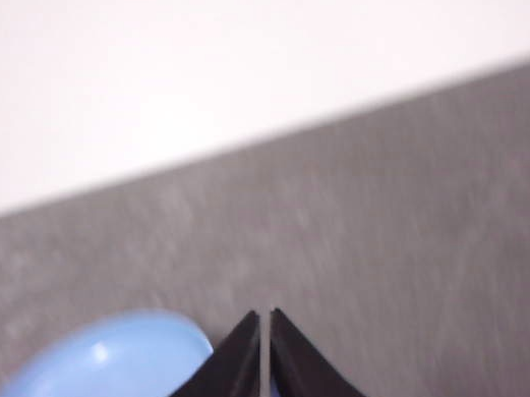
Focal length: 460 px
Measure the sideways offset of the blue plate at pixel (x=82, y=390) from the jaws.
A. left by 6 in
B. right by 6 in
A
Tell me the along-axis distance from the gripper's tips to the blue plate at pixel (x=82, y=390).
A. 16 in
B. 34 in
C. 8 in
C
